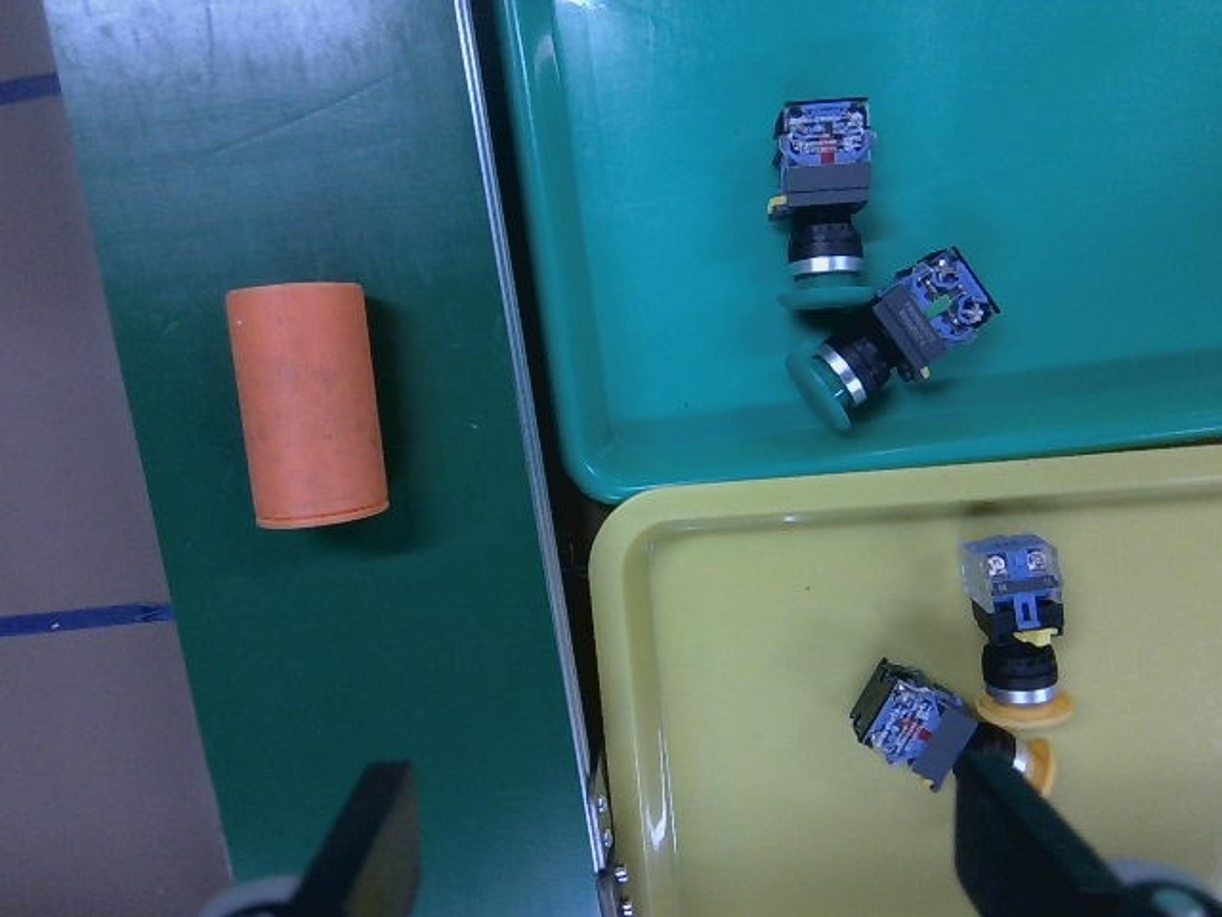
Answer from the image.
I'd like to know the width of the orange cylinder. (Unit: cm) approx. 4.5 centimetres
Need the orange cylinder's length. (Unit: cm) approx. 8.1 centimetres
